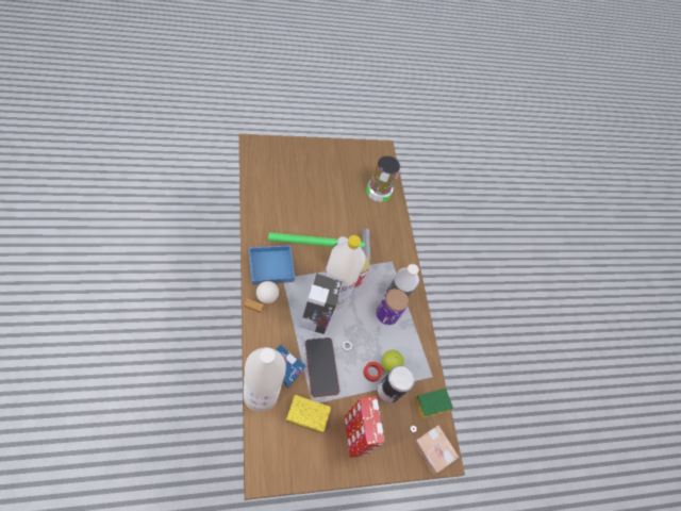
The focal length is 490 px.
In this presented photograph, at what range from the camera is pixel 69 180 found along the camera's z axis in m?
2.411

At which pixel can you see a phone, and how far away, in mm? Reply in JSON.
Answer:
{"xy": [321, 367], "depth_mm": 1315}

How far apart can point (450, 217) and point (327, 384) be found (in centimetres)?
167.1

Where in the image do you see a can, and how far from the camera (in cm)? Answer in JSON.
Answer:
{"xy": [396, 383], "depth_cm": 121.2}

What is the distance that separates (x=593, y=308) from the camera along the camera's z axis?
2600mm

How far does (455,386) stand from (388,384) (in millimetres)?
1126

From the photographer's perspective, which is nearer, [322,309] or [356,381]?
[322,309]

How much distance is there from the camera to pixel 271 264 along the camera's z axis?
1.449m

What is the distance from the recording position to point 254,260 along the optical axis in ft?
4.745

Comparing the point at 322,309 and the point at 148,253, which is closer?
the point at 322,309

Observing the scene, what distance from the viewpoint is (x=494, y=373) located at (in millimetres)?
2308

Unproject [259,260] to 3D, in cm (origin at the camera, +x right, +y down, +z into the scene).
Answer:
(-24.0, 1.4, 144.9)

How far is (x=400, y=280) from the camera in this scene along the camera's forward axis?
4.435ft

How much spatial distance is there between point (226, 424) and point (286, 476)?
88.5 cm

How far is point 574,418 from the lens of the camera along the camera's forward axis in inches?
89.22

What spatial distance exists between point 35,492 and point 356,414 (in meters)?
1.370

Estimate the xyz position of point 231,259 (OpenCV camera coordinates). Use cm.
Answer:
(-52.4, 1.8, 235.7)

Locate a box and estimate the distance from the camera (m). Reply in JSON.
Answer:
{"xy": [363, 427], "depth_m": 1.086}

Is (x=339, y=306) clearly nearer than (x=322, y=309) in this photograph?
No

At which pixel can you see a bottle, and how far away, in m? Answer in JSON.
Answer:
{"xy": [404, 280], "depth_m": 1.344}

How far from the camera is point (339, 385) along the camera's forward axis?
1308 mm
